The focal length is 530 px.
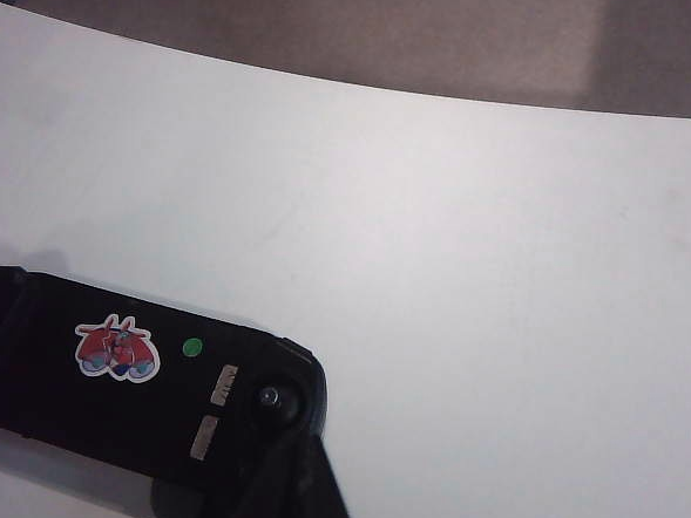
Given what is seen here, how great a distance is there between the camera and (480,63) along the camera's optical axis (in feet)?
4.468

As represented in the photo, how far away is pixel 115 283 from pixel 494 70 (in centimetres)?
124.8

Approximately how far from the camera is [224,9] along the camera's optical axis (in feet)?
4.864

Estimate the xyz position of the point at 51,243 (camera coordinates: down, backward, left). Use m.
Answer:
(-0.010, -0.343, 0.186)

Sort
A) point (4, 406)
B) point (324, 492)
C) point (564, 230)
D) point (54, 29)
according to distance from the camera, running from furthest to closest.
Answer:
point (54, 29)
point (564, 230)
point (4, 406)
point (324, 492)

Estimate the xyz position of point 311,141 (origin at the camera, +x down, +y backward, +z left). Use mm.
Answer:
(-81, -364, 23)

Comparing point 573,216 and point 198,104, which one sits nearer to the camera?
point 573,216

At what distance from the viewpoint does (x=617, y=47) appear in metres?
1.360

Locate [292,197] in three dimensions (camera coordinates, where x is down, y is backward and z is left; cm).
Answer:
(-4.0, -34.7, 3.4)

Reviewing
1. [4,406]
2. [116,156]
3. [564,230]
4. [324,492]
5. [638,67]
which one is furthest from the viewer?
[638,67]

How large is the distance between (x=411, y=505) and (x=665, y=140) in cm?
28.0

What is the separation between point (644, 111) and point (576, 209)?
1.156 metres

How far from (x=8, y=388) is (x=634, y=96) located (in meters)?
1.425

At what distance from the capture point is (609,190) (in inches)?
13.23

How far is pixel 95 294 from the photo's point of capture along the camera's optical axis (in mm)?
300

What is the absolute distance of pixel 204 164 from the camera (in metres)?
0.360

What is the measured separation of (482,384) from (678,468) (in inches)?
4.07

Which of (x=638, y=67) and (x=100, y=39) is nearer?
(x=100, y=39)

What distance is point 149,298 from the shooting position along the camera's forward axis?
1.062 ft

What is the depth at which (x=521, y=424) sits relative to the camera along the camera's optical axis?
0.283 m

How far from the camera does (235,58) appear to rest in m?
1.411

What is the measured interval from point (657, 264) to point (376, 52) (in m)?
1.217

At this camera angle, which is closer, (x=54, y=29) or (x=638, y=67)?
(x=54, y=29)
